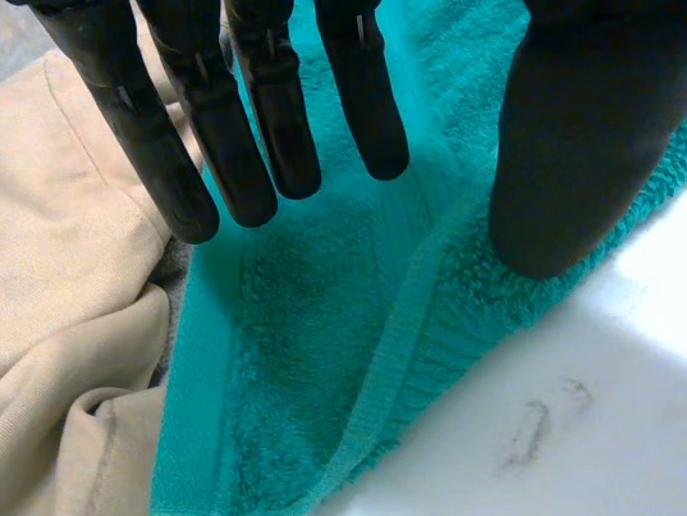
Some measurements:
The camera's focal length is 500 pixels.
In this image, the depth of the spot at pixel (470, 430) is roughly five inches.
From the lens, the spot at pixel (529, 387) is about five inches away.
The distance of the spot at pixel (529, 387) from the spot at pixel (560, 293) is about one inch.
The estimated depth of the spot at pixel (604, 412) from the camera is four inches.
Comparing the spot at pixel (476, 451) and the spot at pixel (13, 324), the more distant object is the spot at pixel (13, 324).
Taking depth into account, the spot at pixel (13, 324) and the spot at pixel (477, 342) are six inches apart.
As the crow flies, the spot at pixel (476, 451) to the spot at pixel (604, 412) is one inch.
